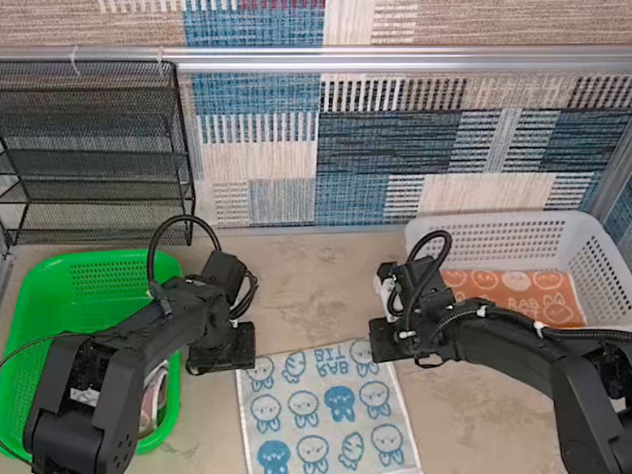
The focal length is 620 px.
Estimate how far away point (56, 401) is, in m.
0.58
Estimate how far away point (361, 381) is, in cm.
100.4
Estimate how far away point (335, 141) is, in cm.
111.6
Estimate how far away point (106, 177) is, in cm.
116.3
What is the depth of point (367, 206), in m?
1.24
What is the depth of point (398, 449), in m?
0.93
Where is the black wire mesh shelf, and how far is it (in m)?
(72, 151), 1.116 m
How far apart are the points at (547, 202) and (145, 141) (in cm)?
79.2
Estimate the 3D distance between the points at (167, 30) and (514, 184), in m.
0.71
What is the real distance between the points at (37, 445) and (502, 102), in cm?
91.4
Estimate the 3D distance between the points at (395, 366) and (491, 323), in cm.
32.0
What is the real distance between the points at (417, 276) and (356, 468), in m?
0.31
